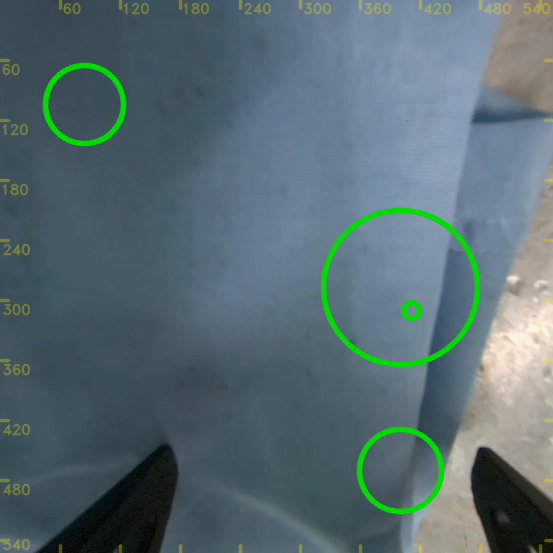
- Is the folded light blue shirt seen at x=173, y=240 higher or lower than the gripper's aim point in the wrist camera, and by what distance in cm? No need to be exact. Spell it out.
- Up six centimetres
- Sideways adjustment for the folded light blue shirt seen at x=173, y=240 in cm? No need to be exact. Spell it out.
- Left four centimetres
